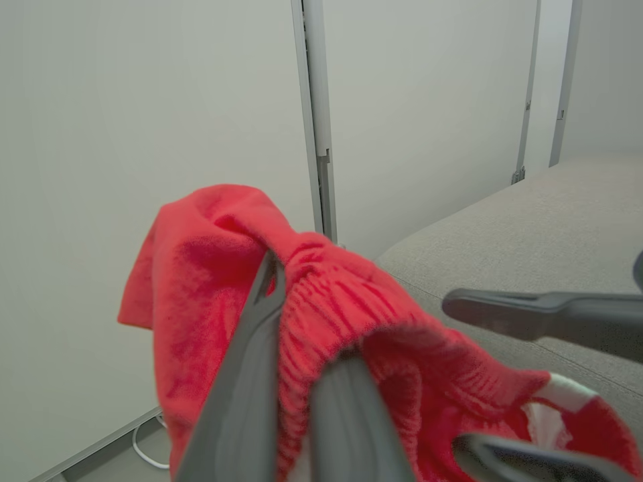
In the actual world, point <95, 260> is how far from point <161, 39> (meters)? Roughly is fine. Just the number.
0.37
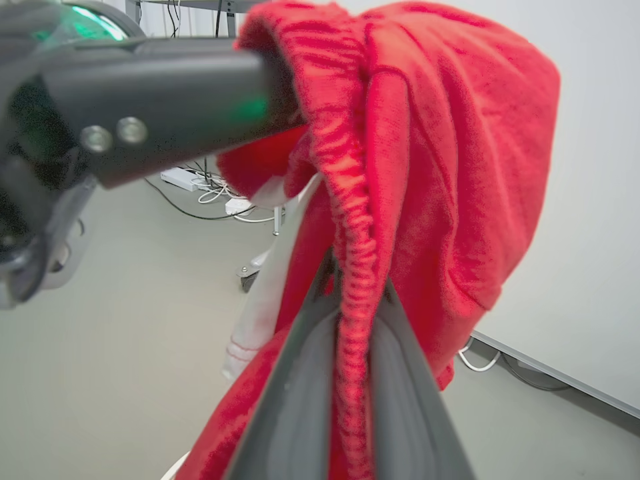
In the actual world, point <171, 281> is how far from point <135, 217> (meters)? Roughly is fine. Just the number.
0.45
